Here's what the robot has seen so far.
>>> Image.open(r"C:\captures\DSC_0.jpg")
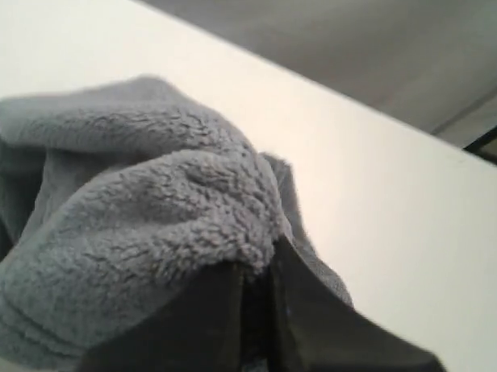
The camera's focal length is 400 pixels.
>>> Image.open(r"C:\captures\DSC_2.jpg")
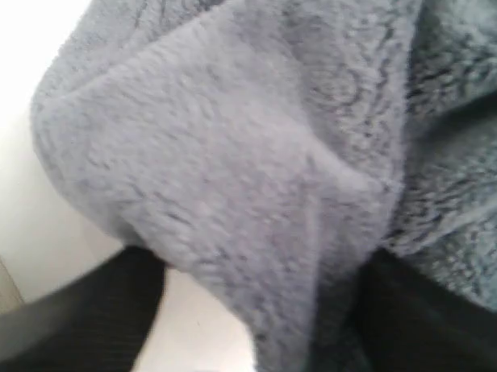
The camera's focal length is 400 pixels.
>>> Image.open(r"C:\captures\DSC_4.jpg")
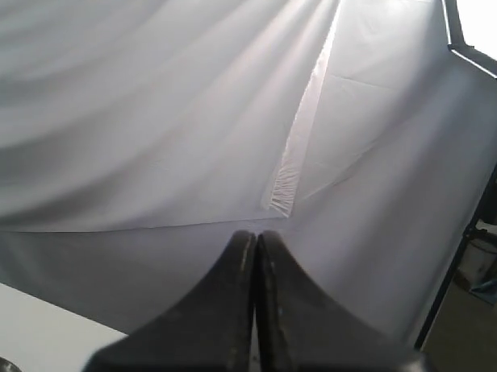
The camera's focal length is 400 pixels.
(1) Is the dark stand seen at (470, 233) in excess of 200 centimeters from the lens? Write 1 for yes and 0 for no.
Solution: 0
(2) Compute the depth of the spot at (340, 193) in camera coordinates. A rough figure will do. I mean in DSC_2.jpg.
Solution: Approx. 10 centimeters
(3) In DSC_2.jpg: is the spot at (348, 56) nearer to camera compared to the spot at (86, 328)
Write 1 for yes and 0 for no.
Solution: 0
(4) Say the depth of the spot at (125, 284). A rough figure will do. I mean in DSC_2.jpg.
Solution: Approx. 9 centimeters
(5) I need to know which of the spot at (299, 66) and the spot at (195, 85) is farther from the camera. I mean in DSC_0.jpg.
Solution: The spot at (299, 66)
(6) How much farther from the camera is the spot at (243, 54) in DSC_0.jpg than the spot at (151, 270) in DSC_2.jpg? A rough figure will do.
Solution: 32 centimeters
